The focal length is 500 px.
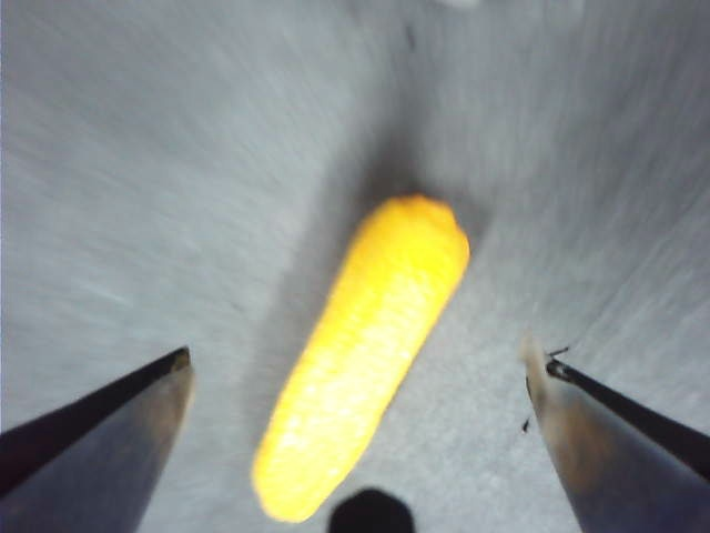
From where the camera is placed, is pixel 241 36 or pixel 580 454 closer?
pixel 580 454

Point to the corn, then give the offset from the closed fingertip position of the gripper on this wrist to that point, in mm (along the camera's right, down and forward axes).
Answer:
[365, 353], offset (1, 5, 42)

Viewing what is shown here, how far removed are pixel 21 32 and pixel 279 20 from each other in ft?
0.350

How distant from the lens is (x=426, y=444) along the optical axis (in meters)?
0.218

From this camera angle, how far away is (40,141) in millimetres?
209

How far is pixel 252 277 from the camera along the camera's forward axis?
211mm

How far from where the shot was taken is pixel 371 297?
17.4 centimetres

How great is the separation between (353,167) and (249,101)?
0.162ft

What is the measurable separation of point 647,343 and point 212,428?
0.188 meters

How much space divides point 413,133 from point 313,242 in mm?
60

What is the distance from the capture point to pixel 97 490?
0.296 ft

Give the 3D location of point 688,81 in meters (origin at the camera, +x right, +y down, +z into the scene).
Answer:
(0.125, -0.071, 0.193)

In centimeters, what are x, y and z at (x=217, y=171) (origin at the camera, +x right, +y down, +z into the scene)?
(-6.0, -3.8, 20.6)

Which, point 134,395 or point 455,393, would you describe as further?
point 455,393

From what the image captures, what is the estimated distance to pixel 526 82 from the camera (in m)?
0.196

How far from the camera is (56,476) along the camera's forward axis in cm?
7.9

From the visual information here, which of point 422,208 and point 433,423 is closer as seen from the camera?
point 422,208

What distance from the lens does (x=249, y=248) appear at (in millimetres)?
210
